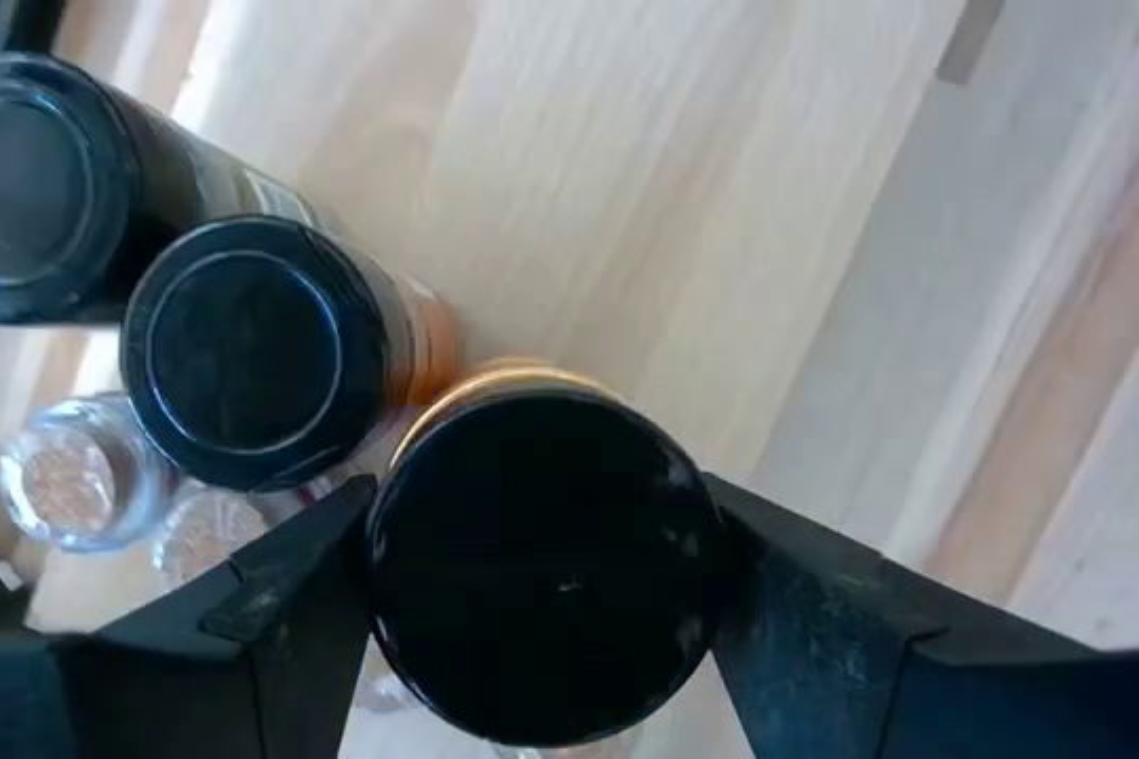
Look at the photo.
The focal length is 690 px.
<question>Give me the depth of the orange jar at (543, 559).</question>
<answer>8.5 cm</answer>
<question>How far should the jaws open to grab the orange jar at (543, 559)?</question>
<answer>4.6 cm</answer>
